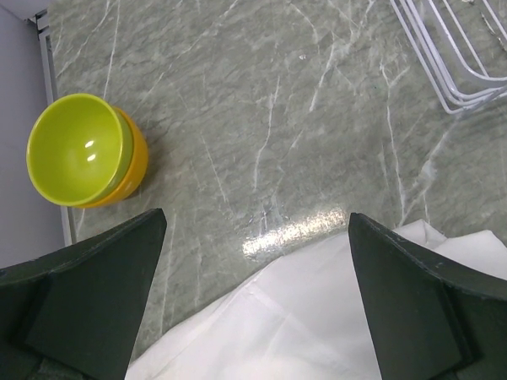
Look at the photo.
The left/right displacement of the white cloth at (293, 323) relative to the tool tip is 1.0 in to the right.
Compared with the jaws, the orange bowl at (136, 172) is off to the left.
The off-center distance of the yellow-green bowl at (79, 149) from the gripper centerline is 8.2 in to the left.
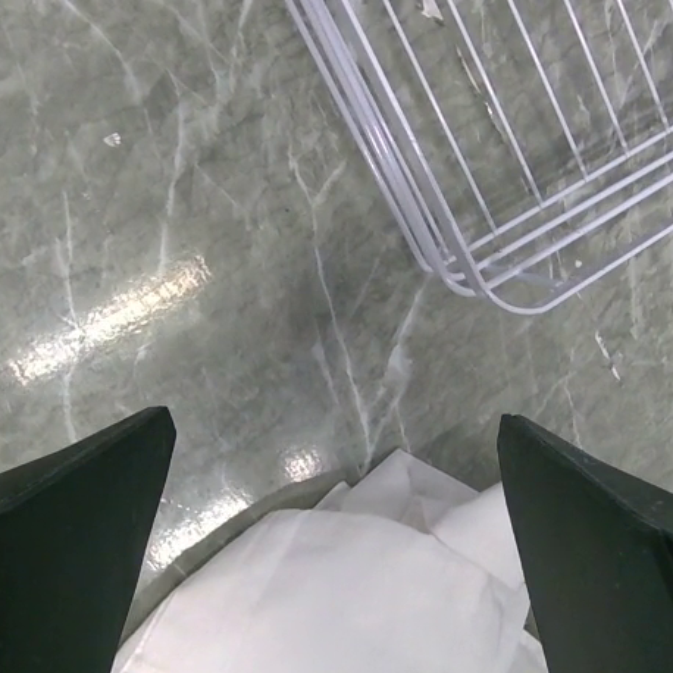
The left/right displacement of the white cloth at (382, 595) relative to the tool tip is 0.7 in to the right.
